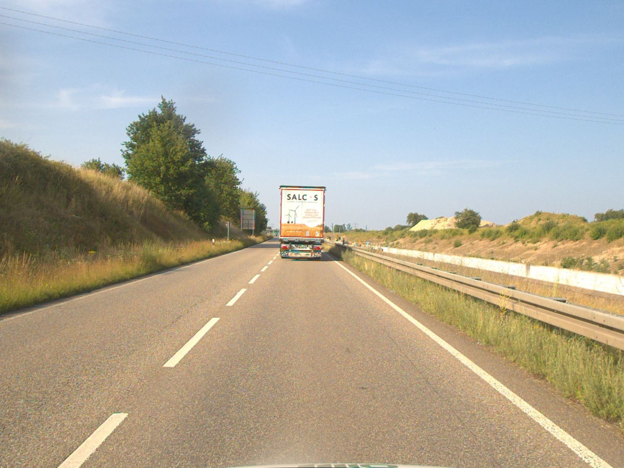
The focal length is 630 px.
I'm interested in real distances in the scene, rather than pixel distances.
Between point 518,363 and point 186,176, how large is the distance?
182ft

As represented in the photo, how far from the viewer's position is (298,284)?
19.6 m

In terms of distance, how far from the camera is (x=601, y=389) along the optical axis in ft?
19.0

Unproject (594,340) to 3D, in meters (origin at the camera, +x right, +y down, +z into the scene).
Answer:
(3.01, 1.08, 6.68)

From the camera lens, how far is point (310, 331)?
1016cm

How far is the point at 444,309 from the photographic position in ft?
37.2

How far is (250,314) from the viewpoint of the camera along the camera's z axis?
39.8 feet

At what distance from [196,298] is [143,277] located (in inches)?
309

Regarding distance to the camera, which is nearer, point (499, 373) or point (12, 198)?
point (499, 373)

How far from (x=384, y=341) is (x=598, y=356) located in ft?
10.1

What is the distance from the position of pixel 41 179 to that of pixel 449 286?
25.9 meters

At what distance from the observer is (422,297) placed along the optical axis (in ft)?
45.1

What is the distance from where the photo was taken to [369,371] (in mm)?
7281

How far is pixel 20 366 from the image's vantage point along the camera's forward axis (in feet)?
24.1

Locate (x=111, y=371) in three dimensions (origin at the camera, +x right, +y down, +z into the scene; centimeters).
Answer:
(-222, 145, 698)

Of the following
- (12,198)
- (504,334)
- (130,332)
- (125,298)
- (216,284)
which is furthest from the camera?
(12,198)

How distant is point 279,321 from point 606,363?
5953mm

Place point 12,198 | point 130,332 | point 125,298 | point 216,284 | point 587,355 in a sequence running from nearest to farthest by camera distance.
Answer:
1. point 587,355
2. point 130,332
3. point 125,298
4. point 216,284
5. point 12,198

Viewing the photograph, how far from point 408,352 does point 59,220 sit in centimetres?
2348

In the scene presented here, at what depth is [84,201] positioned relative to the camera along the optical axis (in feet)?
116

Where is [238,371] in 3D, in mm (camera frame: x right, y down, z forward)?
(-842, 1498, 7223)

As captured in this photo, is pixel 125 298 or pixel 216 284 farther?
pixel 216 284
